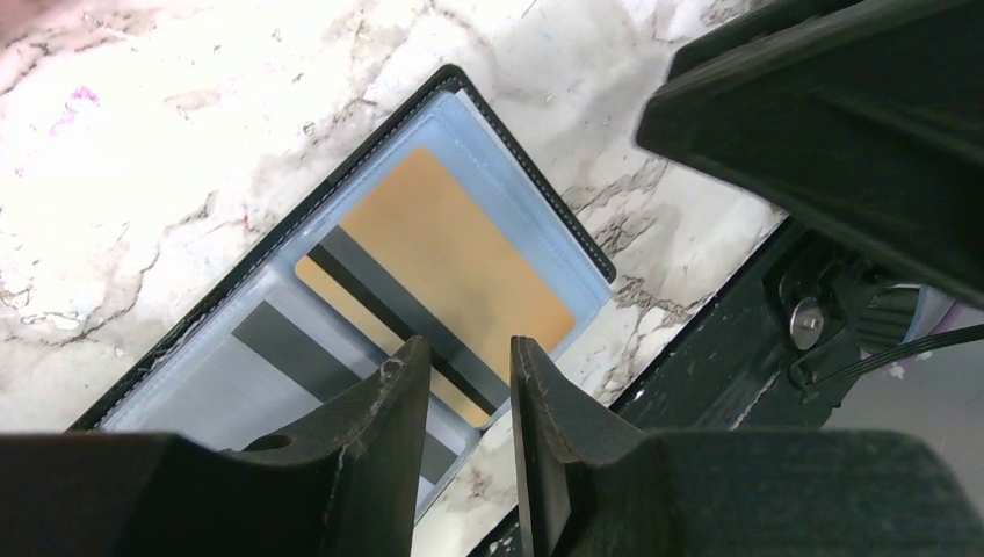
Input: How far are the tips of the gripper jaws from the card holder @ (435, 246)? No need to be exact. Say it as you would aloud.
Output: Thirty-five millimetres
